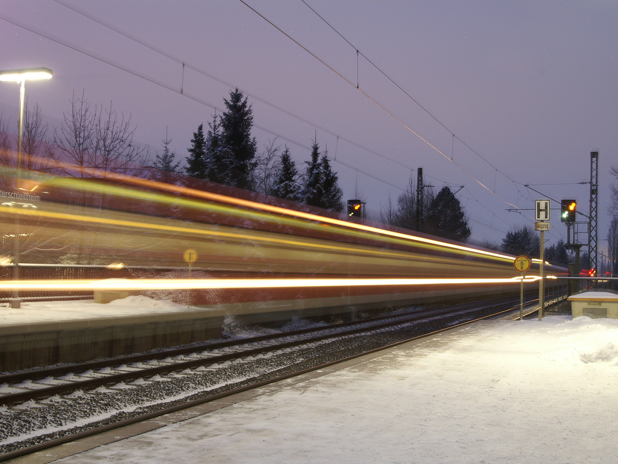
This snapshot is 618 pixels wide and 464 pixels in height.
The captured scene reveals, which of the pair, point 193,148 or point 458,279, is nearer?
point 458,279

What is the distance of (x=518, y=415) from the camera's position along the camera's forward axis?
6.57 meters

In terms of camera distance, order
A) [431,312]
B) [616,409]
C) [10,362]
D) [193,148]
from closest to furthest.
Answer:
[616,409]
[10,362]
[431,312]
[193,148]

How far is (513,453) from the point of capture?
5.16 metres

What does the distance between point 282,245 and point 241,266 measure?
60.9 inches

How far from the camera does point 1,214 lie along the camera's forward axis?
52.9ft

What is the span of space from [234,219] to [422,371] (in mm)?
8847

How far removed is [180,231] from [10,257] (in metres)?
5.13

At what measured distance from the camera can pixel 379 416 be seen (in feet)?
21.2

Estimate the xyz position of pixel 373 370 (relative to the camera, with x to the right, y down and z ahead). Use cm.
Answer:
(108, 230, 944)

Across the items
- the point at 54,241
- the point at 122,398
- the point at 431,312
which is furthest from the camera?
the point at 431,312

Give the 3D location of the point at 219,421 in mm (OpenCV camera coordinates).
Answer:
(-994, 2090, 6220)

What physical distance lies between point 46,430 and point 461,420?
4.82m

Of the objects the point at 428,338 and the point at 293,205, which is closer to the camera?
the point at 428,338

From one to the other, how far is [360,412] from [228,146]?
29.2 metres

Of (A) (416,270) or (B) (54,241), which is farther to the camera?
(A) (416,270)

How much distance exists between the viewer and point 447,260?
1140 inches

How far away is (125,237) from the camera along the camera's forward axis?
16932mm

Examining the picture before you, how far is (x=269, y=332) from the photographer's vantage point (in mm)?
18786

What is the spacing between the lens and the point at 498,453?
5172mm

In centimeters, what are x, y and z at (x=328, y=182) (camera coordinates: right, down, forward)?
(127, -313, 3595)

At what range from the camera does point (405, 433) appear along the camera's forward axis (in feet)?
19.0

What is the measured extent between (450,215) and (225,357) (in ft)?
182
